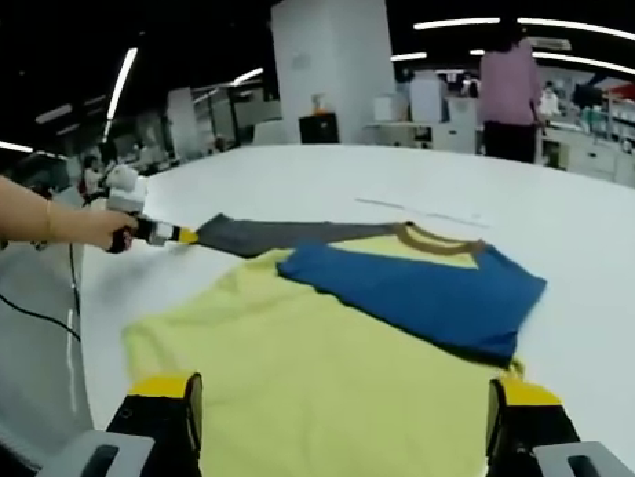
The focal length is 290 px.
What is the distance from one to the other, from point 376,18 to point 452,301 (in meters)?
3.804

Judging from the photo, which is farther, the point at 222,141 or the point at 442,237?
the point at 222,141

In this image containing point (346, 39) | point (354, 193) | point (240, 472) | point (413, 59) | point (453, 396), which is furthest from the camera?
point (413, 59)

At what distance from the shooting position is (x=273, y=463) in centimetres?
15.4

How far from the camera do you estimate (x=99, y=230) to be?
1.163ft

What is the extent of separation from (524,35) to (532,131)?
693 mm

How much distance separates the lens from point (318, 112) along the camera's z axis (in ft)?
9.474

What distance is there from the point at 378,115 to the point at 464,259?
2666mm

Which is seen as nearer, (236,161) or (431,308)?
(431,308)

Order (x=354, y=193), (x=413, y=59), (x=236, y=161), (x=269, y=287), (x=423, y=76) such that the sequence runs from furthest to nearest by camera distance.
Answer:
(x=413, y=59) > (x=423, y=76) > (x=236, y=161) > (x=354, y=193) > (x=269, y=287)

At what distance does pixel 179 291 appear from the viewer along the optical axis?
378mm

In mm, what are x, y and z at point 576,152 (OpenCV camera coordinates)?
(1881, -655, 1448)

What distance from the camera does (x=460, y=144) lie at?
213.2 centimetres

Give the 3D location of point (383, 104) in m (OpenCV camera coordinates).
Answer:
(0.621, -1.305, 2.568)

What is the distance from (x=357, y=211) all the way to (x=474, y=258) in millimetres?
261

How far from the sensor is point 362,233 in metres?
0.448

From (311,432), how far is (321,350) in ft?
0.274

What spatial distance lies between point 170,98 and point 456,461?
229.61 inches

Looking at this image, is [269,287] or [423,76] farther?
[423,76]

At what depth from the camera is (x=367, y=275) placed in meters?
0.338

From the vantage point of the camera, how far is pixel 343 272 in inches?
13.83

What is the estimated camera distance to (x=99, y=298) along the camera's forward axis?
384 millimetres

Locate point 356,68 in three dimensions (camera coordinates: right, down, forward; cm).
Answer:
(39.5, -188.5, 282.1)
